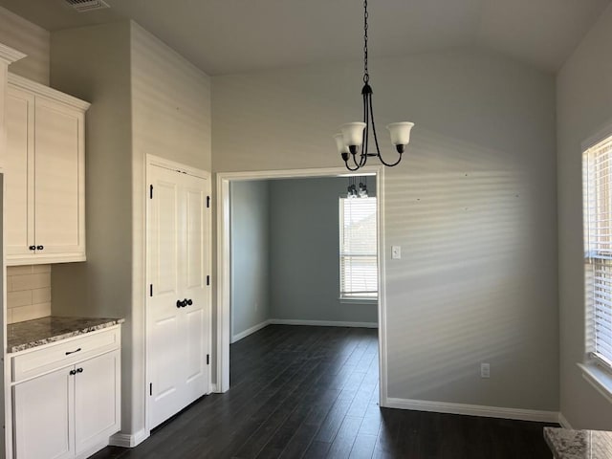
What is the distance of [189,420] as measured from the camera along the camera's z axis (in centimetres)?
375

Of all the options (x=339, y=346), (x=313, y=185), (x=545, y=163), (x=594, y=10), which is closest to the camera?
(x=594, y=10)

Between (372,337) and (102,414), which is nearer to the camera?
(102,414)

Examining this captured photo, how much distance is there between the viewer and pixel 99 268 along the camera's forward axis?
133 inches

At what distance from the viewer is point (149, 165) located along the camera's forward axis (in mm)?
3531

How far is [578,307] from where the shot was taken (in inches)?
126

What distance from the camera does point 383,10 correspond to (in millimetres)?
3225

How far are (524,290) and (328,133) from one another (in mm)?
2123

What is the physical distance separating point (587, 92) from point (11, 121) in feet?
11.8

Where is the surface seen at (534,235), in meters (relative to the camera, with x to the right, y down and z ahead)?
(1.84, 0.05, 3.75)

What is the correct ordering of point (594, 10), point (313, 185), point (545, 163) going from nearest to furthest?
point (594, 10) → point (545, 163) → point (313, 185)

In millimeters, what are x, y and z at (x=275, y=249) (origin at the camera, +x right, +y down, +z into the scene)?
(-523, 340, 8055)

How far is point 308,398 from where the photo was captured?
168 inches

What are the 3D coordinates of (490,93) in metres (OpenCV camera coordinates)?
(1.53, -1.13, 3.85)

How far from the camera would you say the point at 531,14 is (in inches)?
118

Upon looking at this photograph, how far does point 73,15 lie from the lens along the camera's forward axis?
10.8ft

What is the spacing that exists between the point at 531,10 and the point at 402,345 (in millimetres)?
2689

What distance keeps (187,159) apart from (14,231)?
1.60m

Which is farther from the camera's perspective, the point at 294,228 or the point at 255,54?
the point at 294,228

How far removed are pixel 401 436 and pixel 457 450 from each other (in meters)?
0.41

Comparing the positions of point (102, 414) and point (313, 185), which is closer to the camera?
point (102, 414)

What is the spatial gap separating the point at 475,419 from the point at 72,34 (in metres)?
4.36

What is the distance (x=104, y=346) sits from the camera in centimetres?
317
